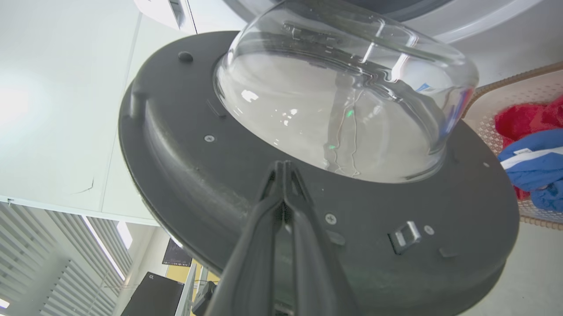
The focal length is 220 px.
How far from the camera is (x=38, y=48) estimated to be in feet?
2.42
